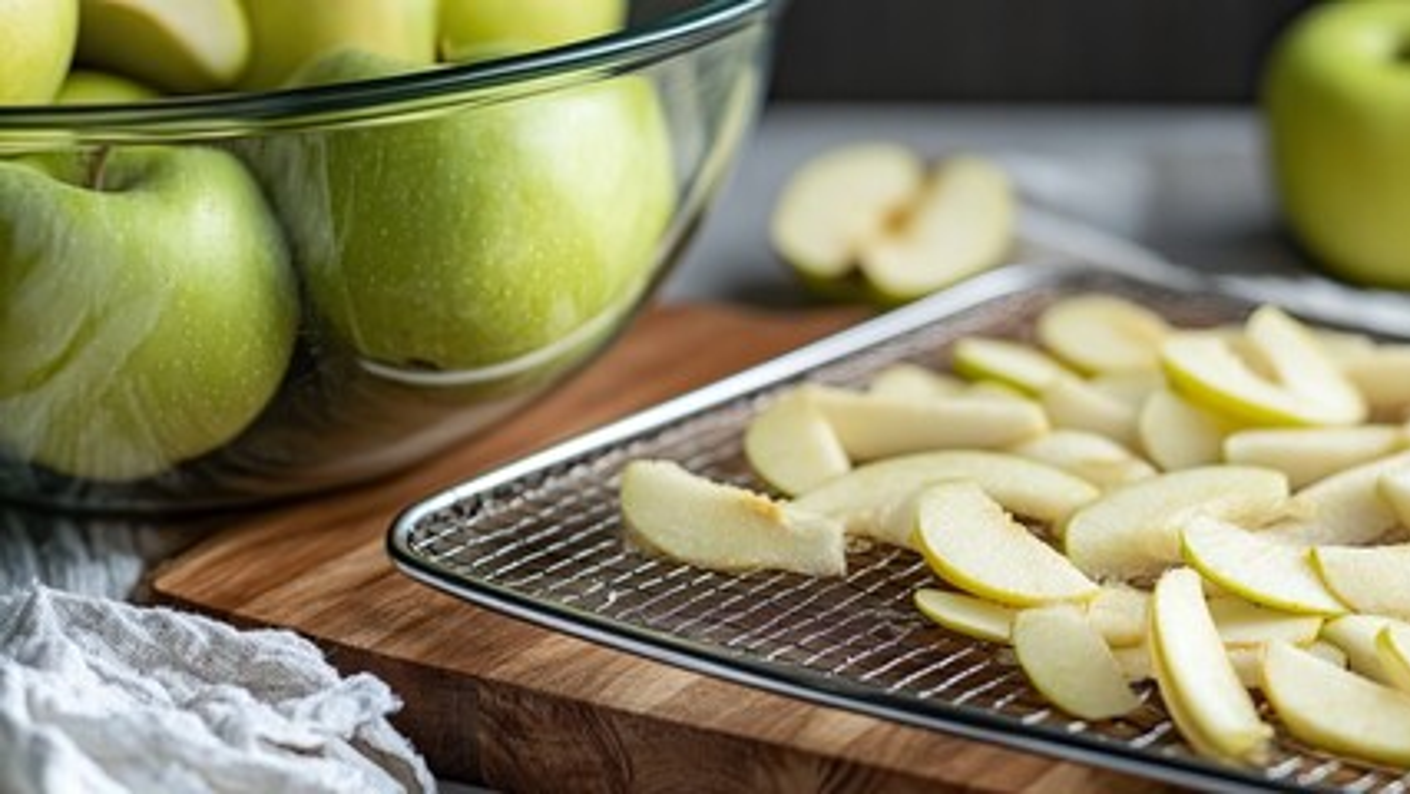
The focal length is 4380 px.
[INFO] depth reading for the green apple at <474, 220>: 89.7 centimetres
[INFO] est. length of the apple slice at <921, 471>: 6.1 centimetres
[INFO] longest side of the green apple at <474, 220>: 7.9 centimetres
[INFO] width (the apple slice at <921, 471>): 1.9 centimetres
